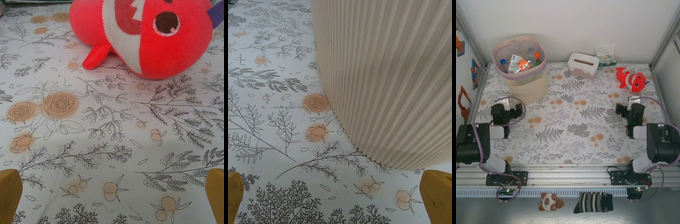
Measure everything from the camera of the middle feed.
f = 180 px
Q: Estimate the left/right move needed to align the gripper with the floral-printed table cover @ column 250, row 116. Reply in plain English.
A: In the left-right direction, the floral-printed table cover @ column 250, row 116 is displaced from the claw by 8.3 centimetres left.
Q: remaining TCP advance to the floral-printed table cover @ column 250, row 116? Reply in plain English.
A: Along the gripper's pointing direction, the floral-printed table cover @ column 250, row 116 lies ahead of the fingertips by 9.8 centimetres.
